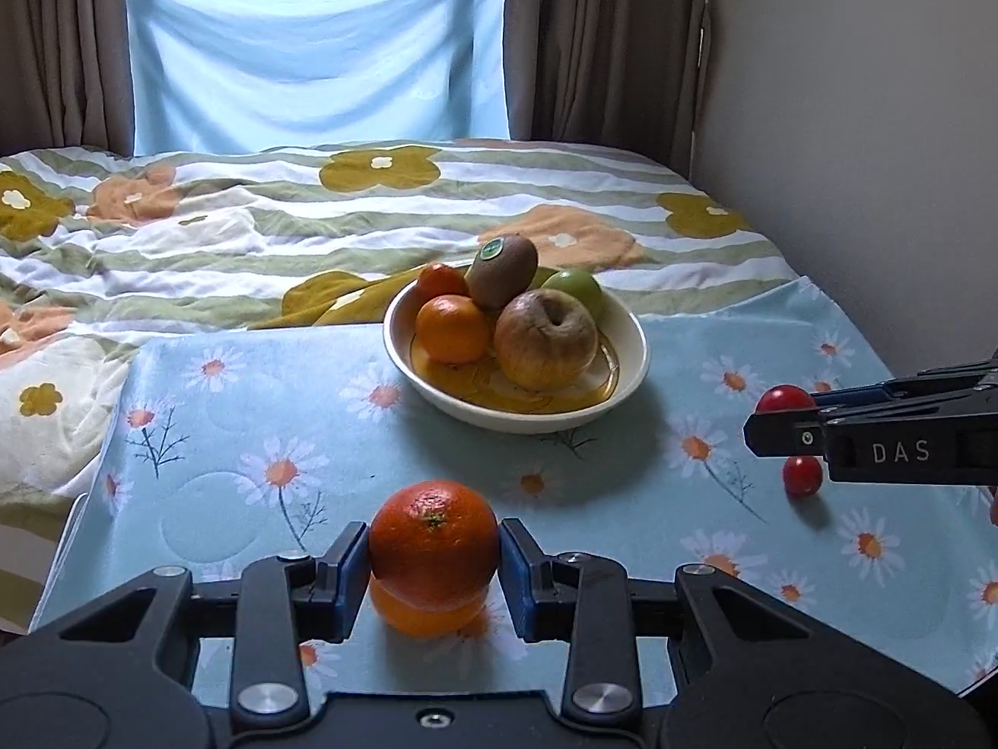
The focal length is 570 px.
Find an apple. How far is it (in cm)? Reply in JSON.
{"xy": [545, 338], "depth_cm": 35.9}
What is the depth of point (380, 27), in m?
1.332
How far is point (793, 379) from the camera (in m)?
0.428
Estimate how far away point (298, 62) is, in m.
1.364
